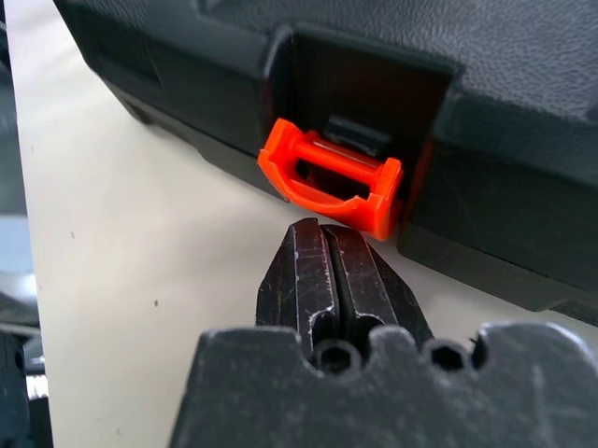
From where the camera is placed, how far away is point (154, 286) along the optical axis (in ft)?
0.39

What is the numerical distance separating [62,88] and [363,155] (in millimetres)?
170

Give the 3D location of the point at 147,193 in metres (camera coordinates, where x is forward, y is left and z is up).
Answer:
(0.140, 0.056, 0.010)

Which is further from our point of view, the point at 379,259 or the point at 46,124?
the point at 46,124

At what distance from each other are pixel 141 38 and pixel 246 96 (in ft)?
0.11

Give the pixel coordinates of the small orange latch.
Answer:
(332, 182)

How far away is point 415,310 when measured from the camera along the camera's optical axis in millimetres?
66

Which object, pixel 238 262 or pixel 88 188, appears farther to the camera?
pixel 88 188

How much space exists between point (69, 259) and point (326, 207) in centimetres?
10.1

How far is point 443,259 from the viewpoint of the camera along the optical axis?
0.09 meters

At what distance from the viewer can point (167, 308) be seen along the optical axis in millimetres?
115

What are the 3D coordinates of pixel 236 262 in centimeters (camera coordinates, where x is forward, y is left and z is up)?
(12.0, 1.9, -1.4)

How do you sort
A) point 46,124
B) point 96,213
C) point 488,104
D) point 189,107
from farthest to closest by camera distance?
point 46,124, point 96,213, point 189,107, point 488,104

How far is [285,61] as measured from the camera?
7.7 cm

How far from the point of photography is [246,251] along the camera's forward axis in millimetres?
121

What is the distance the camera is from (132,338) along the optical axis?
111 millimetres

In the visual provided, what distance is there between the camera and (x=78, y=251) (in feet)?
0.42

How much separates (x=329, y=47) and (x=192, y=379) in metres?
0.06
